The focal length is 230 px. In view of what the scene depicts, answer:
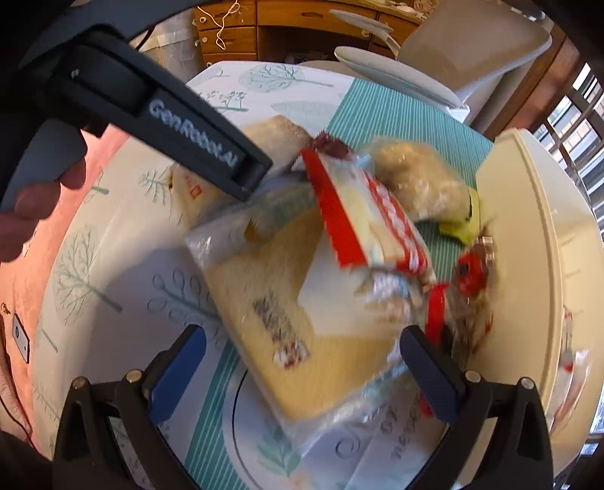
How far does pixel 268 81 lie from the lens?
9.45 inches

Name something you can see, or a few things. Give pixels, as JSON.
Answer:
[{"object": "cream bin", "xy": [529, 245]}, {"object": "red-and-white pack", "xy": [370, 218]}]

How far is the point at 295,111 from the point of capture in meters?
0.22

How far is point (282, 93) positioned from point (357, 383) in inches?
11.79

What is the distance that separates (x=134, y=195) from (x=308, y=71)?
288 millimetres

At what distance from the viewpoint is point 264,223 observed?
0.417 ft

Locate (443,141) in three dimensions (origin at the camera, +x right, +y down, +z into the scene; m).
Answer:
(0.178, -0.149, 0.224)

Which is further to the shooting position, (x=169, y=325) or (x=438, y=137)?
(x=438, y=137)

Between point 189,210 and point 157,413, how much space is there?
0.12 metres

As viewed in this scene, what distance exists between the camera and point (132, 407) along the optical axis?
0.156 feet

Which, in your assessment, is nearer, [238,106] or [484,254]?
[484,254]

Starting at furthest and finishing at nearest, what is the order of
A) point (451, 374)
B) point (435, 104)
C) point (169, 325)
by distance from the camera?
point (435, 104) > point (169, 325) > point (451, 374)

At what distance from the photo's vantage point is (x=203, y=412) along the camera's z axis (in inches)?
4.68

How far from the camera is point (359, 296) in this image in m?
0.12

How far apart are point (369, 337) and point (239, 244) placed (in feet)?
0.28

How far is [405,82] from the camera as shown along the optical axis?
0.858ft

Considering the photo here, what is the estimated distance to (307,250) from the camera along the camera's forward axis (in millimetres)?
126

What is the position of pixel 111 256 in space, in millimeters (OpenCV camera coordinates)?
(-164, -3, 149)
